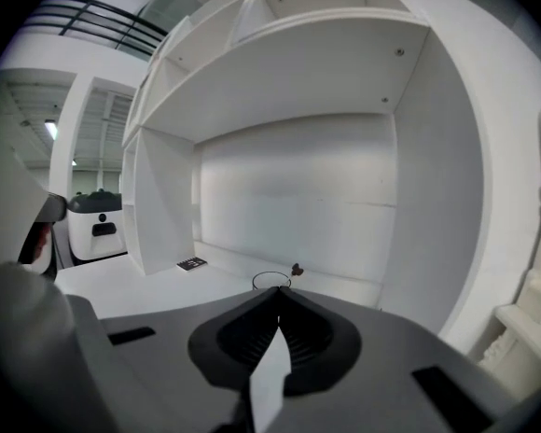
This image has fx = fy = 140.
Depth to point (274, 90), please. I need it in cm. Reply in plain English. About 24.0 centimeters.
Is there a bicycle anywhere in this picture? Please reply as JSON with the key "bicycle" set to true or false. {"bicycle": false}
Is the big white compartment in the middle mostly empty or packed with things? It is mostly empty, with just a few small items at the bottom.
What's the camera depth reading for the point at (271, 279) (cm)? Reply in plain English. 28.1 centimeters or so.
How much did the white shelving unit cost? Can't tell from the photo.
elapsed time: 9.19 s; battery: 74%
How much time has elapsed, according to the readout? The elapsed time is 9.19 s.
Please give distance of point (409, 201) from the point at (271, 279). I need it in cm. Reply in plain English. Somewhere around 31.4 centimeters.
